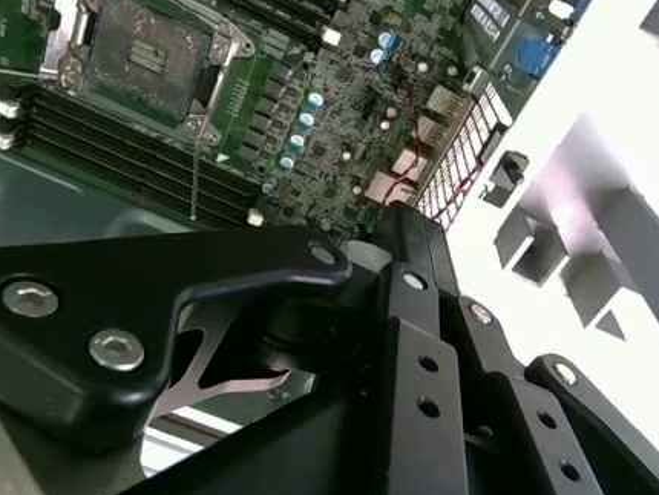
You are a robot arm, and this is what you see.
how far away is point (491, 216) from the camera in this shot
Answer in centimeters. It's about 20.6 cm away.
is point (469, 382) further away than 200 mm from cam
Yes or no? no
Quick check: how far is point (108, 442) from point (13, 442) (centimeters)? Approximately 1.0 cm.
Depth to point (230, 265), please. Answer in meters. Roughly 0.099 m.
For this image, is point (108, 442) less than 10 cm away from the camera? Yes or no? yes
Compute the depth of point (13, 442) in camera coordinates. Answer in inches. Roughly 2.7 in from the viewpoint.
